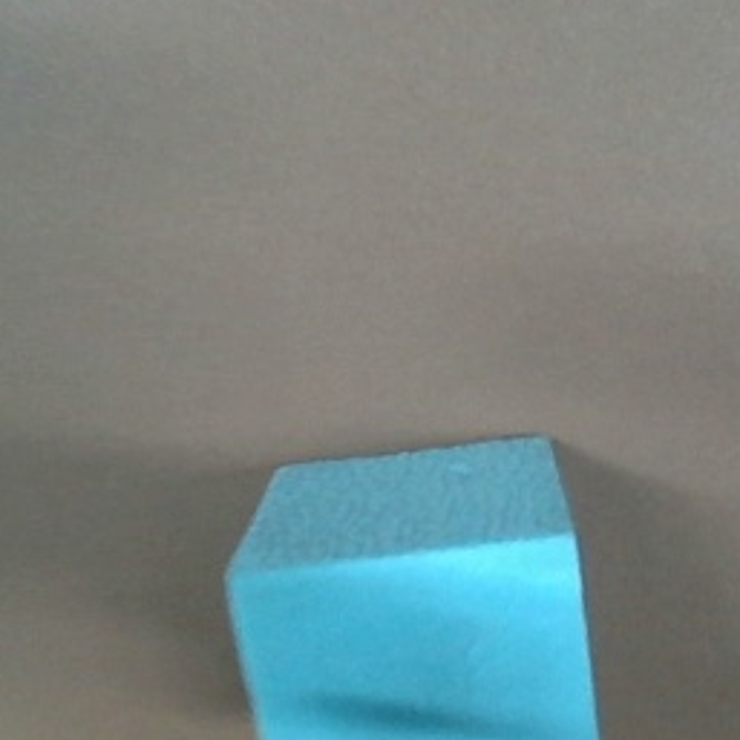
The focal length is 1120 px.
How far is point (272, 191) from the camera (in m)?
0.224
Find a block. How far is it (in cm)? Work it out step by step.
Location: (407, 585)
Opposite edges: (246, 677), (587, 638)
Span in the image = sqrt((587 - 246)**2 + (677 - 638)**2) = 343 px
Real span ~ 5.8 cm
Distance from the camera = focal length * real span / span in the image = 1120 * 5.8 / 343 = 18.9 cm
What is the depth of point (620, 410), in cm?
23.8
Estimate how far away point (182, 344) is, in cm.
23.3
